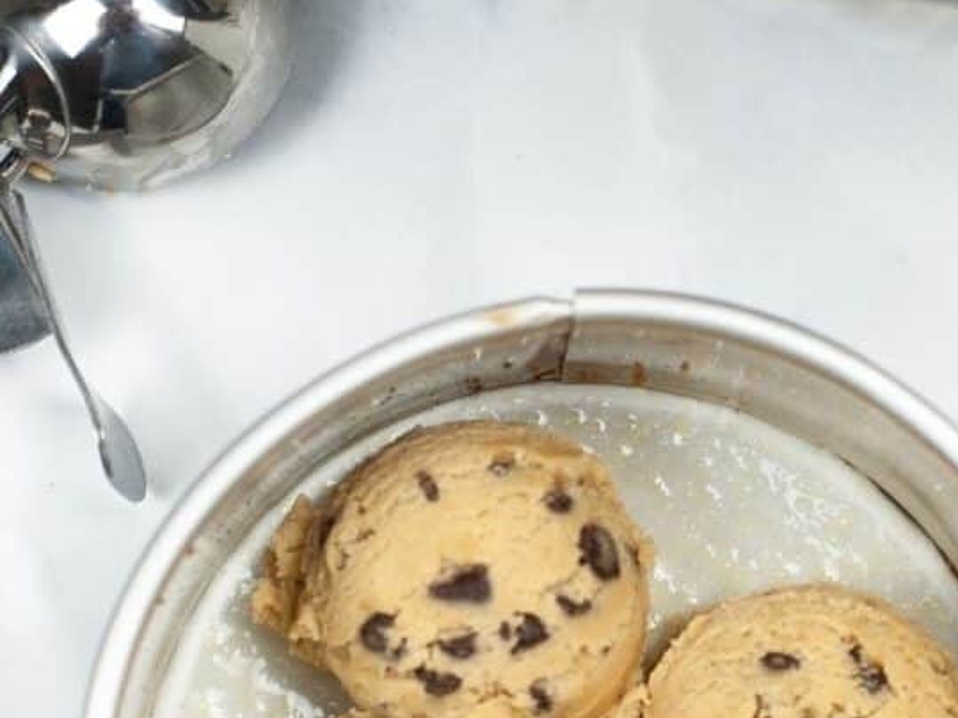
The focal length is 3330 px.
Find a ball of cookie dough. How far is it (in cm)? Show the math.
Location: (468, 587)
Opposite edges: (269, 557), (647, 612)
Apparent size = sqrt((647 - 269)**2 + (612 - 557)**2) = 382 px
True size ~ 6.8 cm
Distance = focal length * true size / apparent size = 3330 * 6.8 / 382 = 59.3 cm
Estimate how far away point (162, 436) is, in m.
0.65
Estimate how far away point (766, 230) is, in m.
0.66
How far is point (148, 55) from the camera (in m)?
0.62
